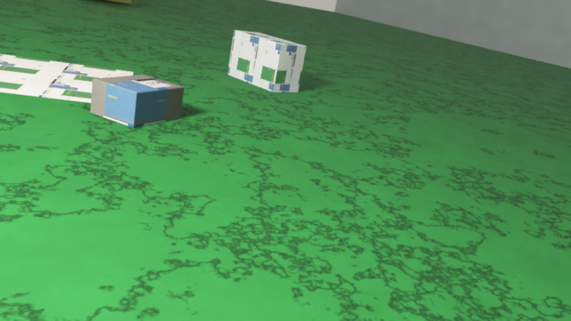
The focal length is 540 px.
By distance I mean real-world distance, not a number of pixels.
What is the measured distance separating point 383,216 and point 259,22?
1.915 metres

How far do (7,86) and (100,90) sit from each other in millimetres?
132

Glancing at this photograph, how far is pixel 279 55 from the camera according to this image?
2.711 feet

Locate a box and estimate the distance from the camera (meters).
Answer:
(136, 100), 0.529 meters

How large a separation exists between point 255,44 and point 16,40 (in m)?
0.390

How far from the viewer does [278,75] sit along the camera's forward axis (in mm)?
839

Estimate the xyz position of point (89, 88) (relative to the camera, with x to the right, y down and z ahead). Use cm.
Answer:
(-24.0, -8.9, 66.0)

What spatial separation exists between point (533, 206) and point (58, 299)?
0.447 meters

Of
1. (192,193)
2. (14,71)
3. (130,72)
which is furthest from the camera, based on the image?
(130,72)

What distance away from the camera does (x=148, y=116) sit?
1.812 feet

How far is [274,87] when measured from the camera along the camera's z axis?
2.765 feet

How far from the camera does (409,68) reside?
5.132ft

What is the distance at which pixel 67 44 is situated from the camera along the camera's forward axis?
92.0 centimetres

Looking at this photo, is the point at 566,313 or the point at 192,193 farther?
the point at 192,193

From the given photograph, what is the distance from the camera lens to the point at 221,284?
29.6 centimetres

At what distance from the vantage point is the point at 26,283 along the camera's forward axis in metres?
0.265

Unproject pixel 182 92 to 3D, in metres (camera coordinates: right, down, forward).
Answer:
(-0.113, -0.075, 0.591)

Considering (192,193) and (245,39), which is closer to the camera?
(192,193)
